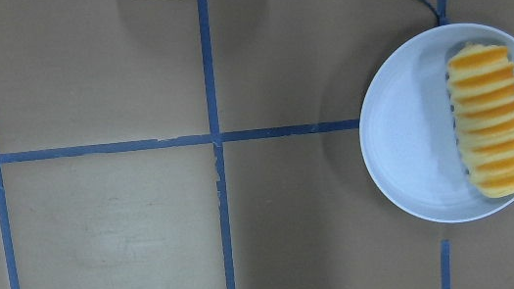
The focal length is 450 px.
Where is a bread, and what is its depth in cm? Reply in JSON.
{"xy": [490, 118], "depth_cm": 44.0}
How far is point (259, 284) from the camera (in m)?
0.51
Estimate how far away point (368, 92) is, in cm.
45.3
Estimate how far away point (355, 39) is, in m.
0.47
